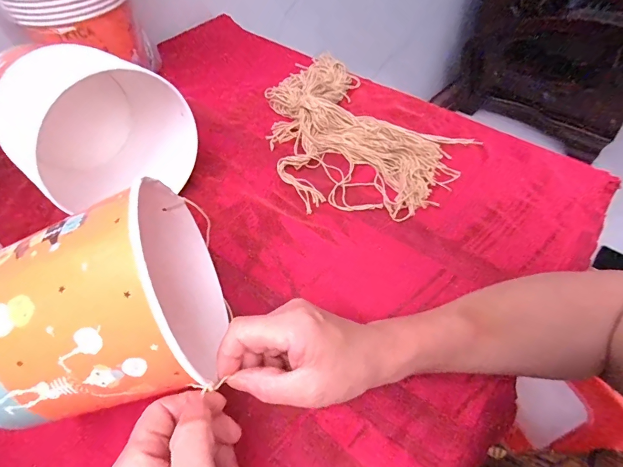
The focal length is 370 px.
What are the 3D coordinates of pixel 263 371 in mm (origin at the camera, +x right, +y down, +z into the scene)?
(-33, 95, 251)

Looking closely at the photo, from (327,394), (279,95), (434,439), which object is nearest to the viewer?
(327,394)

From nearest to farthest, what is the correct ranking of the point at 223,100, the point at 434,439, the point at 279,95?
1. the point at 434,439
2. the point at 279,95
3. the point at 223,100

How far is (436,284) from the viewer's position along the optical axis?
374mm

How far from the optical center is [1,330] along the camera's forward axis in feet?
0.70

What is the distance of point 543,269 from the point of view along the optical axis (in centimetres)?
37.9

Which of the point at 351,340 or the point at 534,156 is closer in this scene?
the point at 351,340

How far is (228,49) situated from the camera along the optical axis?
0.71m

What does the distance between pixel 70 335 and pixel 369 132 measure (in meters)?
0.41

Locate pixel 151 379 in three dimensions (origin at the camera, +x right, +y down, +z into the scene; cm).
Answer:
(-10.0, 9.1, 22.9)

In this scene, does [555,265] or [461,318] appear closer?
[461,318]

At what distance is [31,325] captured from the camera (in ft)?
0.70

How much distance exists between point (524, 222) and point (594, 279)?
0.426ft

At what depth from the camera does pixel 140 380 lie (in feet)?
0.75

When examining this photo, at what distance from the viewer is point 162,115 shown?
53.6 centimetres

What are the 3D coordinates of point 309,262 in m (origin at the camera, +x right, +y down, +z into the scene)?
(-0.002, 0.032, 0.396)

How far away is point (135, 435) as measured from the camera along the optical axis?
213 millimetres

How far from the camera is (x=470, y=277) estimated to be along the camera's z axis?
37.8 cm

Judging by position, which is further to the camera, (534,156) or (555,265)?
(534,156)

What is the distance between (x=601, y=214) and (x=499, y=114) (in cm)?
161.0

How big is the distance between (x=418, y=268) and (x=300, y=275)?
12.4cm

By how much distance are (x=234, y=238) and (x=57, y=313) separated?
0.700 feet

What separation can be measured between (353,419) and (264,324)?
0.389 feet
